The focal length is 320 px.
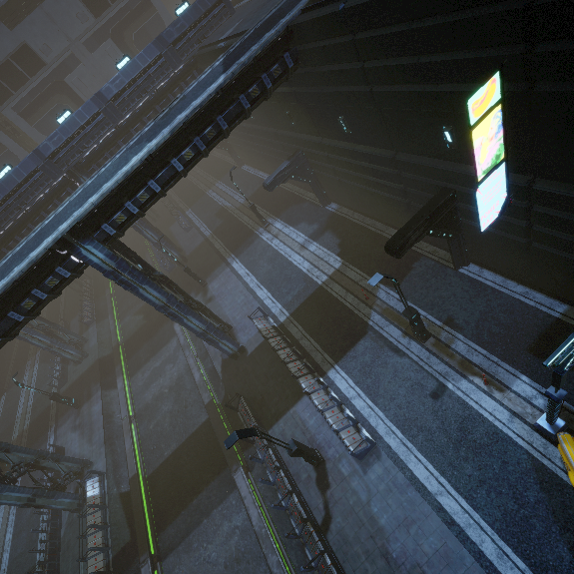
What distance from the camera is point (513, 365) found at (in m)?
12.7

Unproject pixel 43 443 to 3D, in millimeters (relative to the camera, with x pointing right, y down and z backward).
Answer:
(-20646, 13322, -27024)

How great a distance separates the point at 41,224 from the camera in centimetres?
1596

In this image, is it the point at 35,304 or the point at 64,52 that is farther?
the point at 64,52

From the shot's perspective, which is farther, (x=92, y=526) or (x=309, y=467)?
(x=92, y=526)

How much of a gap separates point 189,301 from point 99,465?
1386 cm

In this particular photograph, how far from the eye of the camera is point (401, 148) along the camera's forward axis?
1410 cm

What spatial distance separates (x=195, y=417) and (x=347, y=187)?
60.2ft

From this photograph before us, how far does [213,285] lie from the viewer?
27.4 m

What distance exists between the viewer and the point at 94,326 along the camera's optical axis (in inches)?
1374

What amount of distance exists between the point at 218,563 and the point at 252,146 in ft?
102

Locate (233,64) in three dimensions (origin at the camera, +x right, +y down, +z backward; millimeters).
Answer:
(-2283, -9414, -13772)

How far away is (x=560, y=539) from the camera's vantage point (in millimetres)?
9448

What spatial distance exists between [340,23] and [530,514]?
17.6 meters

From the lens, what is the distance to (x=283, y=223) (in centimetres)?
2732

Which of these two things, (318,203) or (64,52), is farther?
(64,52)

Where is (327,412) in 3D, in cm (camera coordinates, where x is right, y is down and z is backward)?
(192, 593, -1488)

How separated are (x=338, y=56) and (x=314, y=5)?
1925mm

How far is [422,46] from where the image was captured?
9.54 m

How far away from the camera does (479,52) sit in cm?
848

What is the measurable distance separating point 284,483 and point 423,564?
18.7 feet

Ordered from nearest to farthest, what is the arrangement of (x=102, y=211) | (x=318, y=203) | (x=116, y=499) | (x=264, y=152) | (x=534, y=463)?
(x=534, y=463), (x=102, y=211), (x=116, y=499), (x=318, y=203), (x=264, y=152)

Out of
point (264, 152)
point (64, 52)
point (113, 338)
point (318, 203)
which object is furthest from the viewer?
point (64, 52)
